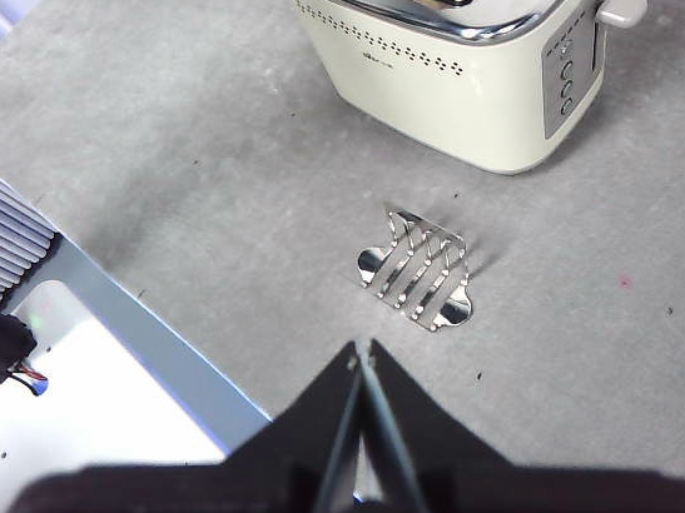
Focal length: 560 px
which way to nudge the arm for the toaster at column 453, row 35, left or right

right

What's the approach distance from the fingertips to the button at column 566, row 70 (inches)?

about 12.6in

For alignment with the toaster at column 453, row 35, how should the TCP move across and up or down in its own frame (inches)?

right: 2.3in, up: 2.6in

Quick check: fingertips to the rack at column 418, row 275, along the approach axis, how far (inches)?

about 13.5in

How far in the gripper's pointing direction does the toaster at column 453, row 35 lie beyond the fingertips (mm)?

about 282mm

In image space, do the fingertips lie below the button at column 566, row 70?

yes

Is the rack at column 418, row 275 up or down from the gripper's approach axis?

down

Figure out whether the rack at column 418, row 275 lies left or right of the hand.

right

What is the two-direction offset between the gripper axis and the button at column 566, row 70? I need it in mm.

right: 146mm, up: 42mm

